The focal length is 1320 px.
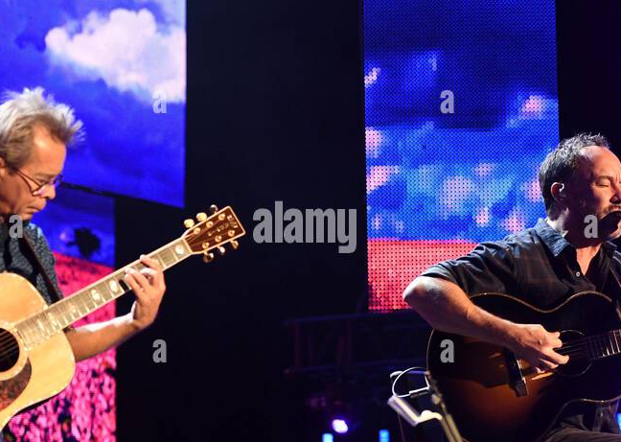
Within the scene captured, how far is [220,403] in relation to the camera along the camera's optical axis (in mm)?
8373

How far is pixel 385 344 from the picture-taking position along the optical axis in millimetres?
7967

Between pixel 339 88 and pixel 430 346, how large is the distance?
358 centimetres

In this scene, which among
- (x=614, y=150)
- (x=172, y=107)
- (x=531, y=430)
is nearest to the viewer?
(x=531, y=430)

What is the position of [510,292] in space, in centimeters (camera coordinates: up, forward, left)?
(-25, 451, -68)

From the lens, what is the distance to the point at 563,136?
662cm

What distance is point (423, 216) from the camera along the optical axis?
6.79 metres

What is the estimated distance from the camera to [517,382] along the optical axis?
431 centimetres

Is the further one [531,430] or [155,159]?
[155,159]

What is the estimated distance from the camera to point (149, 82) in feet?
25.0

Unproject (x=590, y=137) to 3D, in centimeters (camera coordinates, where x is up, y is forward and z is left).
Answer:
(30, 474, -100)

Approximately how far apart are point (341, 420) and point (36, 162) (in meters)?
4.58

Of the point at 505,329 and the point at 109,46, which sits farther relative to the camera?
the point at 109,46

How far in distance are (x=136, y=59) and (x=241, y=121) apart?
2.36ft

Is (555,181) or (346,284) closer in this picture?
(555,181)

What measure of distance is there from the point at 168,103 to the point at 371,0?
148cm

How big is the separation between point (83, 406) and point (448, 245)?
249 centimetres

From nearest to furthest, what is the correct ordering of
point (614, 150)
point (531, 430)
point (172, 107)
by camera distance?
point (531, 430) < point (614, 150) < point (172, 107)

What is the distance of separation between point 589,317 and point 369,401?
12.5 feet

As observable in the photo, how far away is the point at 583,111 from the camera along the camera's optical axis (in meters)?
6.63

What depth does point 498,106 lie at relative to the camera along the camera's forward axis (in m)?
6.81

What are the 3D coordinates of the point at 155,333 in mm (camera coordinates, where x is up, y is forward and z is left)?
(-688, 8100, 950)

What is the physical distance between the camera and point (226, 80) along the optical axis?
25.5 ft
